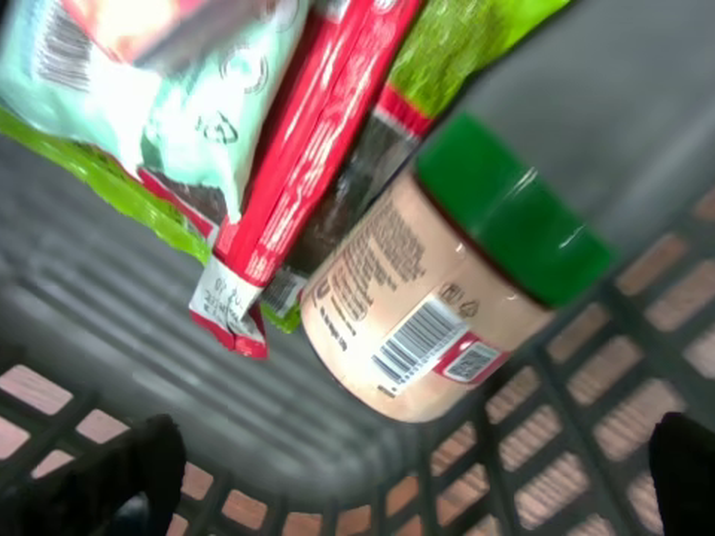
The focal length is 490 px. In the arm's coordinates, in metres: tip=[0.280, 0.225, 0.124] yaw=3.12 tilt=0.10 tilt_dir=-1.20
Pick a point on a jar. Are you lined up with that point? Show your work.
Jar: pixel (466, 255)
Going straight down, the gripper lands at: (423, 335)
Offset right in the image ≈ 0.011 m
Offset up in the image ≈ 0.024 m
Image right, in the arm's axes = (cos(yaw), sin(yaw)) = (cos(3.12), sin(3.12)) = (-1.000, 0.022)
Image up, in the arm's axes = (-sin(yaw), cos(yaw)) = (-0.022, -1.000)
Move = offset right × image right + offset up × image up = 0.011 × (-1.000, 0.022) + 0.024 × (-0.022, -1.000) = (-0.012, -0.024) m
Target = tip + move = (0.280, 0.225) + (-0.012, -0.024) = (0.268, 0.201) m
Distance to move = √((-0.012)² + (-0.024)²) = 0.027 m
Lined up (within 0.02 m)? 0.027 ≥ 0.02, so no
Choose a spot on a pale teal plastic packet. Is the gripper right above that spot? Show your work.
Pale teal plastic packet: pixel (178, 124)
Going straight down, the gripper lands at: (423, 335)
Offset right in the image ≈ -0.070 m
Offset up in the image ≈ 0.055 m
Image right, in the arm's axes = (cos(yaw), sin(yaw)) = (cos(3.12), sin(3.12)) = (-1.000, 0.022)
Image up, in the arm's axes = (-sin(yaw), cos(yaw)) = (-0.022, -1.000)
Move = offset right × image right + offset up × image up = -0.070 × (-1.000, 0.022) + 0.055 × (-0.022, -1.000) = (0.069, -0.057) m
Target = tip + move = (0.280, 0.225) + (0.069, -0.057) = (0.349, 0.168) m
Distance to move = √(0.069² + (-0.057)²) = 0.089 m
Lined up (within 0.02 m)? 0.089 ≥ 0.02, so no
